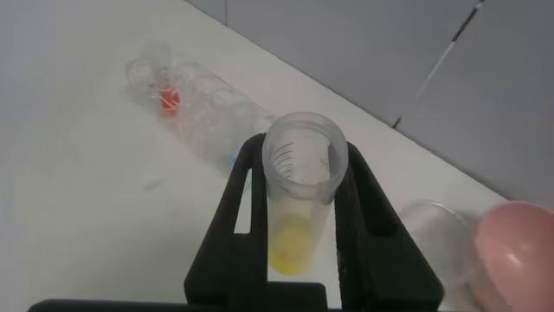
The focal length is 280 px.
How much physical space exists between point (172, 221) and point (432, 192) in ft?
1.196

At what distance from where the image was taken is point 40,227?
0.334m

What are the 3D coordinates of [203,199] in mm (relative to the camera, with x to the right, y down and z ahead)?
(-94, 54, 373)

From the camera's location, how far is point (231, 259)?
0.244ft

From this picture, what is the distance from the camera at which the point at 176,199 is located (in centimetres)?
36.9

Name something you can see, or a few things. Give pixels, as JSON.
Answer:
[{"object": "beaker", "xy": [433, 230]}, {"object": "tube", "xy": [298, 187]}]

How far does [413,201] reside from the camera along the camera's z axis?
0.398 meters

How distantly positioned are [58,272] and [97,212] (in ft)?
0.243

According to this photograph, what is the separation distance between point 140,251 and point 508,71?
1.565ft

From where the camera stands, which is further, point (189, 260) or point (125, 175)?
point (125, 175)

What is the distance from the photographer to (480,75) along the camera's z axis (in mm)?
343

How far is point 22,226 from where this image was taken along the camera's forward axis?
1.092 ft

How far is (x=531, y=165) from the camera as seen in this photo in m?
0.370

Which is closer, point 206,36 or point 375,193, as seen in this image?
point 375,193

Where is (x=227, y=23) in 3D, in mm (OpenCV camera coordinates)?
(-100, -283, 586)

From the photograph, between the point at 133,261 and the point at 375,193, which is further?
the point at 133,261

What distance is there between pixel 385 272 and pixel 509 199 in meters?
0.480

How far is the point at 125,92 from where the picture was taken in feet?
1.544
